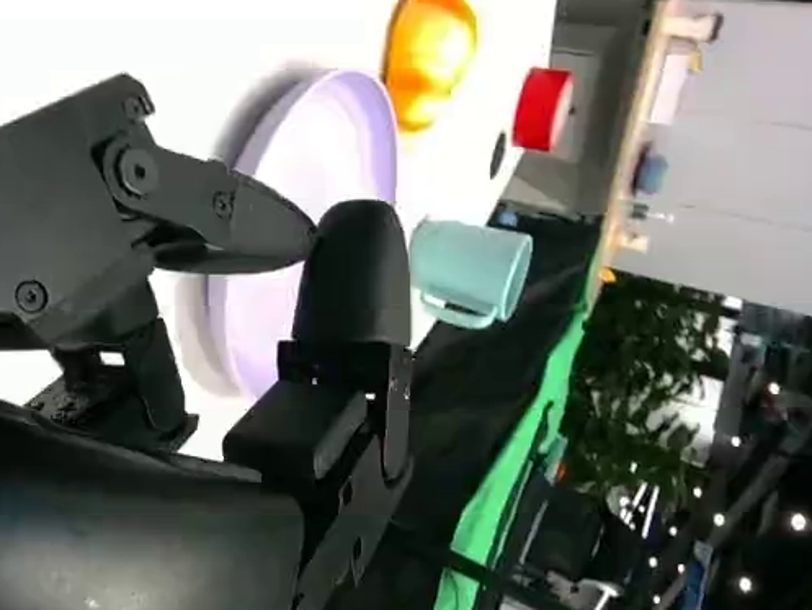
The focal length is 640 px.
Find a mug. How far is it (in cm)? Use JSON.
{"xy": [471, 275], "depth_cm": 55.9}
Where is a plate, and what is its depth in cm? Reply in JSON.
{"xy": [322, 154], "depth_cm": 38.4}
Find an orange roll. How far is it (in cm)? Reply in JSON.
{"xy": [430, 48], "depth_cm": 41.8}
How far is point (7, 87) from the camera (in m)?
0.200
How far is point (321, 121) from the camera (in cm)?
36.9
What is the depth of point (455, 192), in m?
0.655
